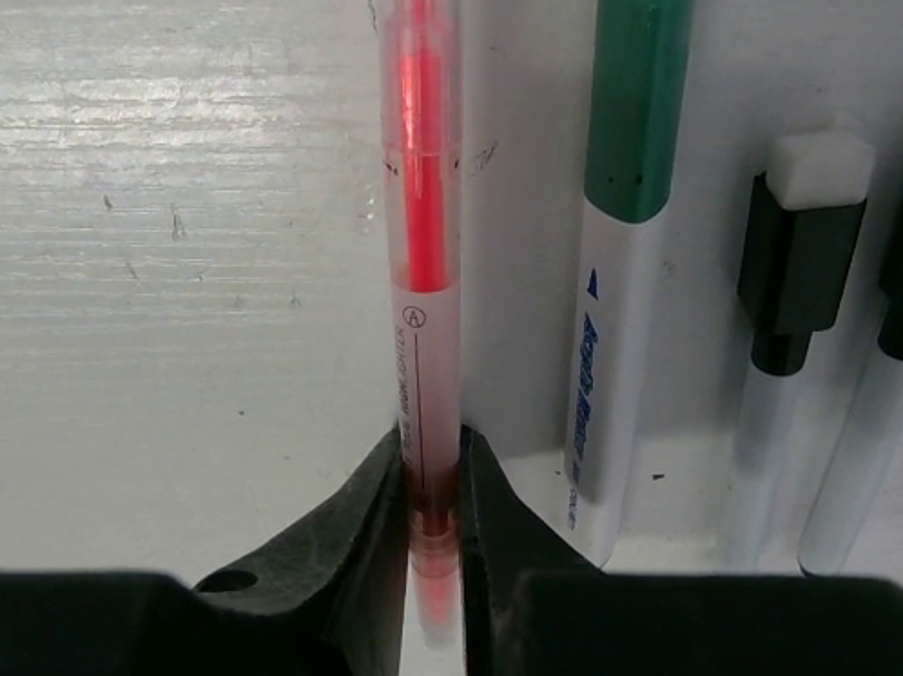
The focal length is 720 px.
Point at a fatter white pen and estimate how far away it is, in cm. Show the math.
Position in the image: (613, 383)
Edges: (580, 263), (656, 271)
Span in pixels = sqrt((656 - 580)^2 + (271 - 263)^2) = 76 px
Physical span: about 1.2 cm
Depth = focal length * physical span / span in pixels = 720 * 1.2 / 76 = 11.4 cm
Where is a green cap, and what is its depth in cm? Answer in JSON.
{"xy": [642, 102], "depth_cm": 9.2}
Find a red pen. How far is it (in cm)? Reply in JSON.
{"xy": [419, 203], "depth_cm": 9.1}
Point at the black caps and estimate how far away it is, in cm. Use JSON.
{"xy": [798, 254], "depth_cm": 10.4}
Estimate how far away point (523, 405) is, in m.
0.139
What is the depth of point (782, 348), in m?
0.118
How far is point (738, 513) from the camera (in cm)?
15.4
